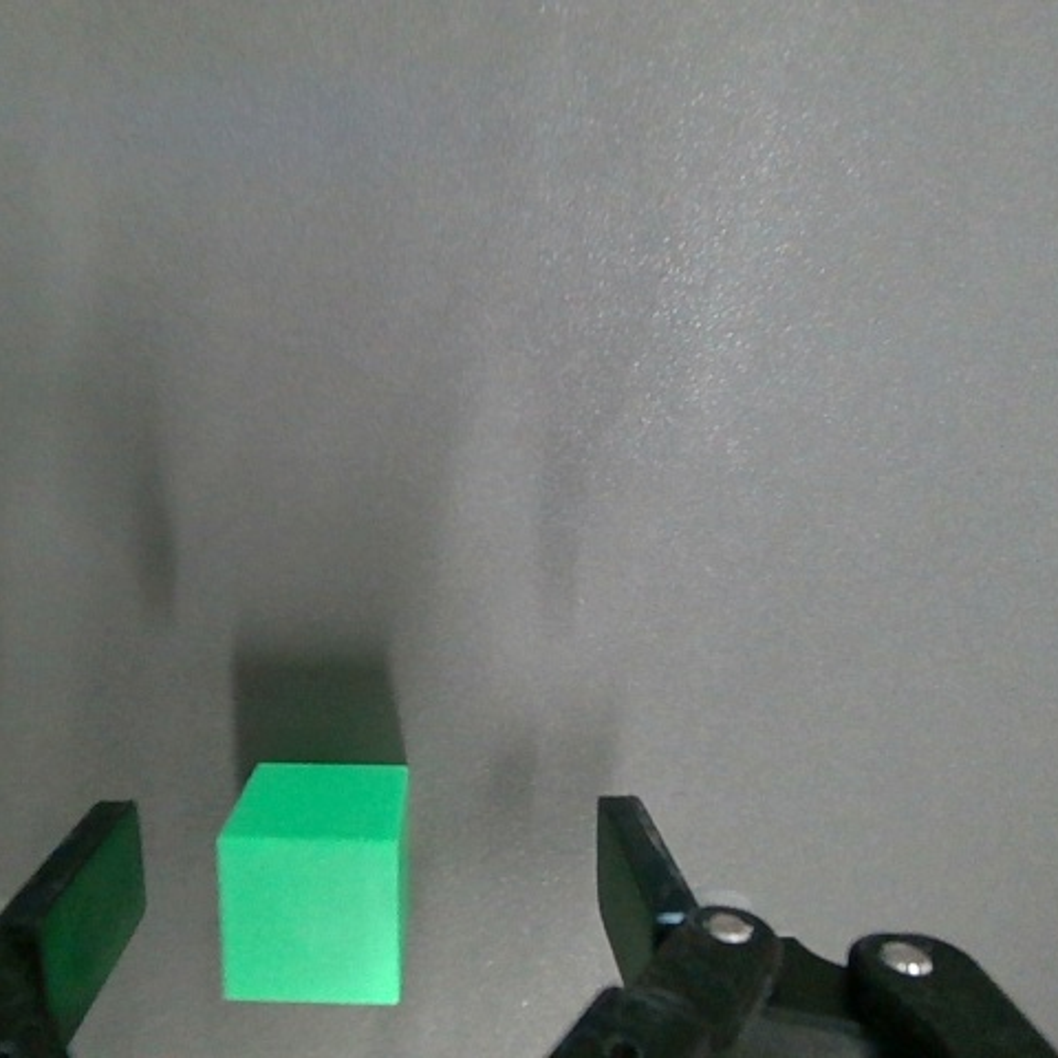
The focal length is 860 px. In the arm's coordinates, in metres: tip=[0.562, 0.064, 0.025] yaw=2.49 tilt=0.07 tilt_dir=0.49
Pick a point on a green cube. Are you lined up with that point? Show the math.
Green cube: at (314, 882)
Where the gripper would land: (372, 861)
Offset right in the image ≈ -0.010 m
Offset up in the image ≈ -0.003 m
Image right, in the arm's axes = (cos(yaw), sin(yaw)) = (cos(2.49), sin(2.49)) = (-0.795, 0.606)
Image up, in the arm's axes = (-sin(yaw), cos(yaw)) = (-0.606, -0.795)
Move = offset right × image right + offset up × image up = -0.010 × (-0.795, 0.606) + (-0.003) × (-0.606, -0.795) = (0.010, -0.004) m
Target = tip + move = (0.562, 0.064) + (0.010, -0.004) = (0.572, 0.060) m
Length of the move = √(0.010² + (-0.004)²) = 0.011 m
Lined up (within 0.02 m)? 0.011 < 0.02, so yes
